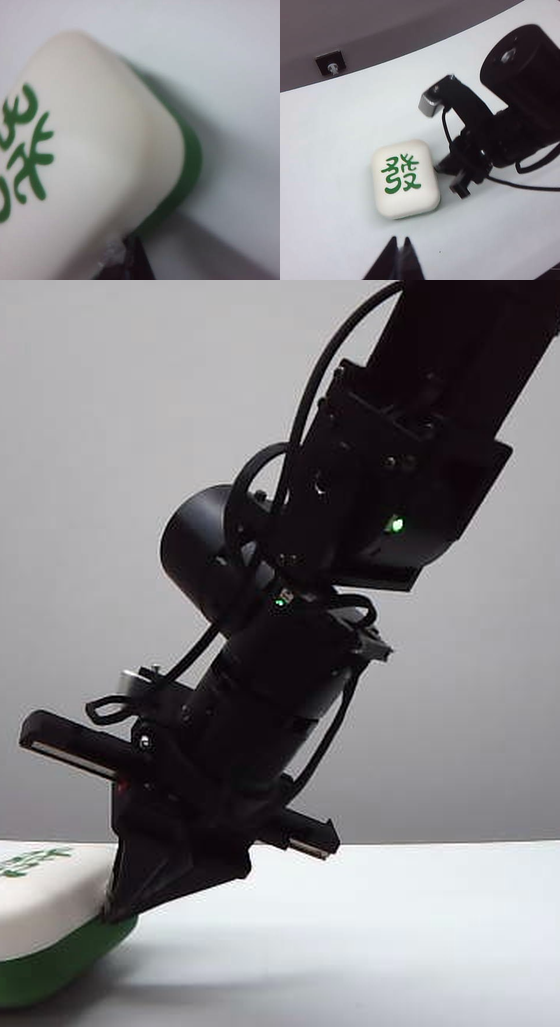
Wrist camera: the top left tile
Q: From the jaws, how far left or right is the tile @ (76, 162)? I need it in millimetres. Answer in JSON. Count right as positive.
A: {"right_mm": -18}
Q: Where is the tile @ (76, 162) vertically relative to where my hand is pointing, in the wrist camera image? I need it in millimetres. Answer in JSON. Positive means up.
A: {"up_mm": 29}
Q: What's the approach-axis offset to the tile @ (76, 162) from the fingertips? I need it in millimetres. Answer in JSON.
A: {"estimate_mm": 9}
